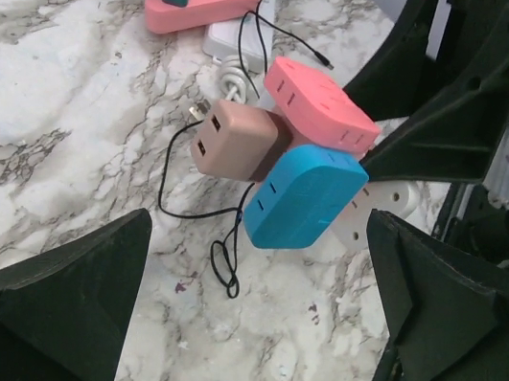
Does the blue plug seen at (314,181) measure less than 5 cm in width? True or false?
Answer: false
Left or right: which way does the blue plug seen at (314,181) travel to reach the white plug seen at (397,196) in this shot?
Answer: right
